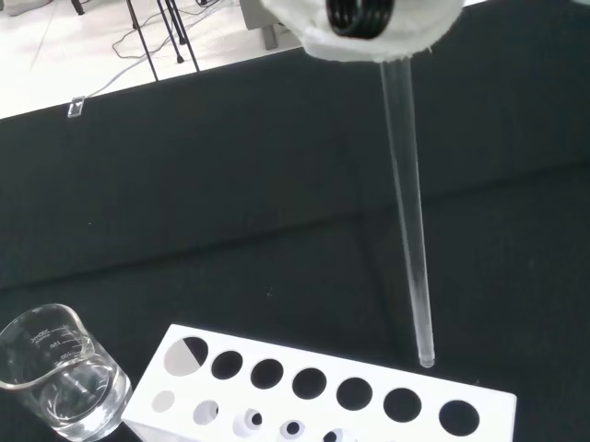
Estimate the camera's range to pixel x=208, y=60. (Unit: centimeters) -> I'd estimate 238.0 centimeters.
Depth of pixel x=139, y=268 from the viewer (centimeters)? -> Pixel x=139, y=268 sits about 56.7 centimeters away.
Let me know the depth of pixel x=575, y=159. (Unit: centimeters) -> 55.9 centimeters, roughly.
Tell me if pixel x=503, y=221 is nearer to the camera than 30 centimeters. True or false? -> False.
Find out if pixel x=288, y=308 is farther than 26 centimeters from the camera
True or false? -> True.
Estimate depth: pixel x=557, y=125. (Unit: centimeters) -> Pixel x=557, y=125 sits about 59.8 centimeters away.
